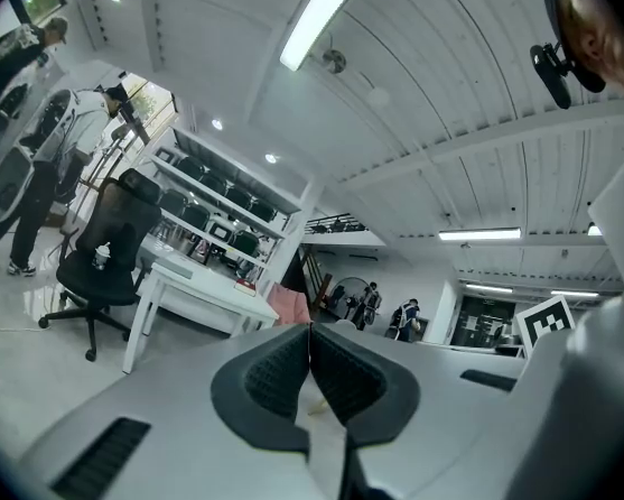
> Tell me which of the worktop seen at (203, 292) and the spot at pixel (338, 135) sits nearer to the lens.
The worktop seen at (203, 292), by the look of it.
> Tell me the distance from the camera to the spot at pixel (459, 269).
Somewhere near 4.42 meters.
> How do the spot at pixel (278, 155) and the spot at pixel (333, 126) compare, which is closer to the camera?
Looks like the spot at pixel (333, 126).
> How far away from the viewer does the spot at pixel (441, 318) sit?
4.25 meters.
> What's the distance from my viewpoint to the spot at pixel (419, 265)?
The spot at pixel (419, 265) sits about 4.92 meters away.
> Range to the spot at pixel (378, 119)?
I'd say 1.73 meters.
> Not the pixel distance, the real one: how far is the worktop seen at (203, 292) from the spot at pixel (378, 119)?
2.57 meters or so.
